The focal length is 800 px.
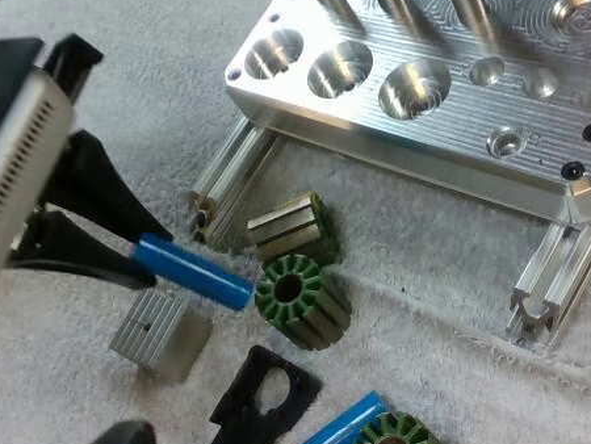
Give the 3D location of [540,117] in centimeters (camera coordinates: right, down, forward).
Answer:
(11.7, -5.0, 38.1)

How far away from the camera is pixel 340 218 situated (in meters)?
0.471

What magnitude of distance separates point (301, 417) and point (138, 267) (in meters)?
0.116

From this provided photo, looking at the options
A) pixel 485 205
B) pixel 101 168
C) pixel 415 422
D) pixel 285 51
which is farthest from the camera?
pixel 285 51

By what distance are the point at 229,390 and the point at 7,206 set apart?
182 millimetres

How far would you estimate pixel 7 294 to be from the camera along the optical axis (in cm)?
56.7

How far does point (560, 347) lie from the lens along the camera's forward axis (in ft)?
1.235

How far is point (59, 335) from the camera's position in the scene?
1.728 ft

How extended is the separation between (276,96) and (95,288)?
0.180 metres

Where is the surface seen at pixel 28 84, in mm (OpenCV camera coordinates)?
(-101, -52, 314)

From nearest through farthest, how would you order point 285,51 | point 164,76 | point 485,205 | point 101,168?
point 101,168 < point 485,205 < point 285,51 < point 164,76

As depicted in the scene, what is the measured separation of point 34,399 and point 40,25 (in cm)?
34.9

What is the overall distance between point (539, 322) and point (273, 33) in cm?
23.4

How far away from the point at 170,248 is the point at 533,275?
191mm

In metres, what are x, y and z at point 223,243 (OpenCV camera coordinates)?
(-0.045, 0.014, 0.501)

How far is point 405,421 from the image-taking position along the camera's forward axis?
14.13 inches

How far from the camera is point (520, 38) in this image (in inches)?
16.27

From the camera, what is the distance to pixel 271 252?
0.441 meters

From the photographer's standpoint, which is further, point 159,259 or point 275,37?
point 275,37

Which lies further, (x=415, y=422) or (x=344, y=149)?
(x=344, y=149)

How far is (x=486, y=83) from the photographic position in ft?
1.346

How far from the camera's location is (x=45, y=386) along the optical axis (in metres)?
0.510

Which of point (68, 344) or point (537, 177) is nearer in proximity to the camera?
point (537, 177)
